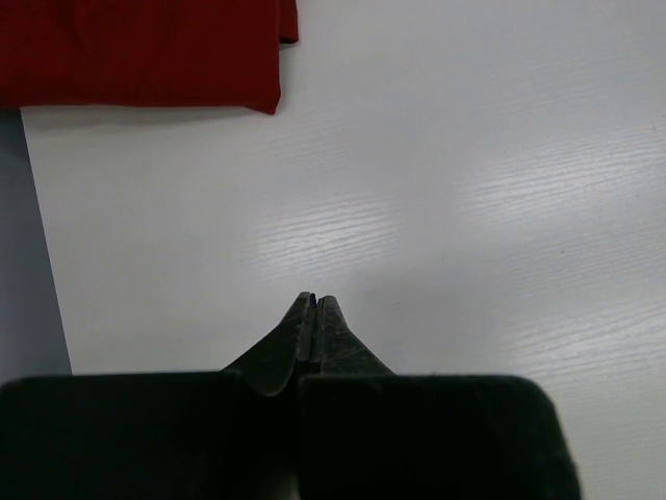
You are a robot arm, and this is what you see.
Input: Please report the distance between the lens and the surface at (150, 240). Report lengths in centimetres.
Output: 29.7
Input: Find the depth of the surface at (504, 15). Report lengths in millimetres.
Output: 280
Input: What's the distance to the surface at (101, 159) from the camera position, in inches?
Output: 11.9
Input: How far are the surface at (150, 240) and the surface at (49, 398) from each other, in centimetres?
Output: 28.8
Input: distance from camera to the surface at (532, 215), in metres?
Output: 0.276
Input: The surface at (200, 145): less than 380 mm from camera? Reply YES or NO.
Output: YES
